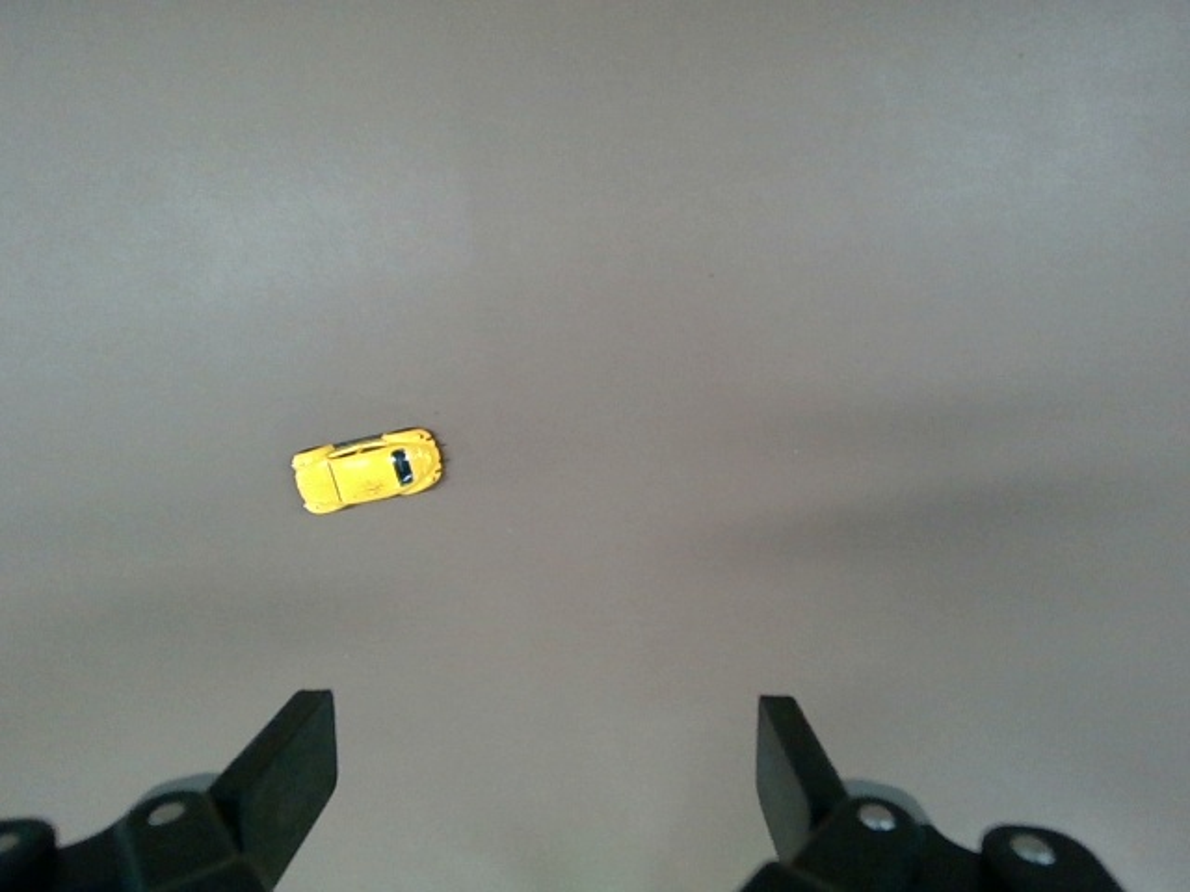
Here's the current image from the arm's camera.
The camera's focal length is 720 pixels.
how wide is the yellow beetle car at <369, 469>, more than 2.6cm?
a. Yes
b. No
a.
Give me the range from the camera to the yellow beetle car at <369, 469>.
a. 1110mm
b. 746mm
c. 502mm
c.
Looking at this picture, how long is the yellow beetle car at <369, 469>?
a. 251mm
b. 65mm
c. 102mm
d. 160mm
c.
